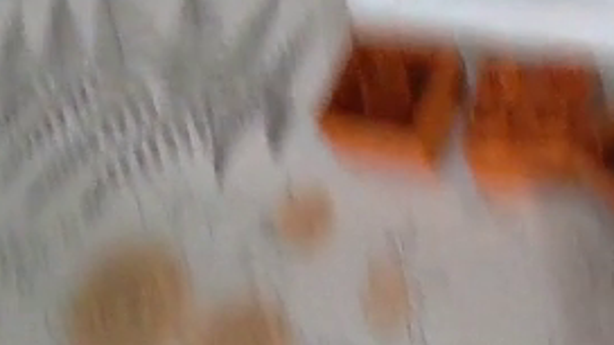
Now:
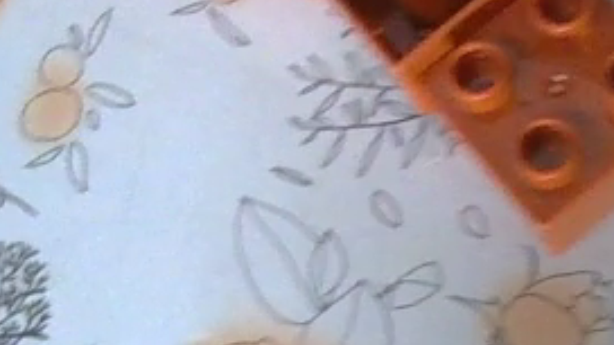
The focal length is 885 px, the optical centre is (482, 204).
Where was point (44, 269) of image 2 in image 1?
out of view
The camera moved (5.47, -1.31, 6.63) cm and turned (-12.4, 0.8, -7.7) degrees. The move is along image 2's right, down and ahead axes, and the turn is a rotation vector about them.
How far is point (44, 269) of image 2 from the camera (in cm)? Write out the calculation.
Match in image 1: out of view, so can't triangulate
Depth ≈ 16.0 cm
